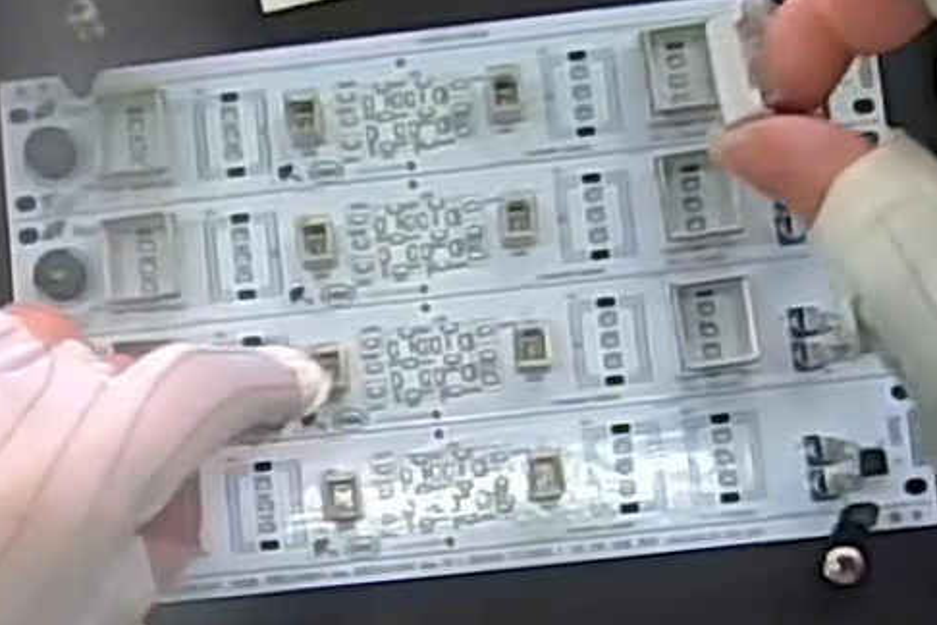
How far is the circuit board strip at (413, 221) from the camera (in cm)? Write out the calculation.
Opposite edges: (16, 241), (816, 268)
Physical size ≈ 19.1 cm
Size in pixels = √((816 - 16)² + (268 - 241)²) = 800 px
Focal length ≈ 1380 px
Depth = focal length × physical size / size in pixels = 1380 × 19.1 / 800 = 32.9 cm
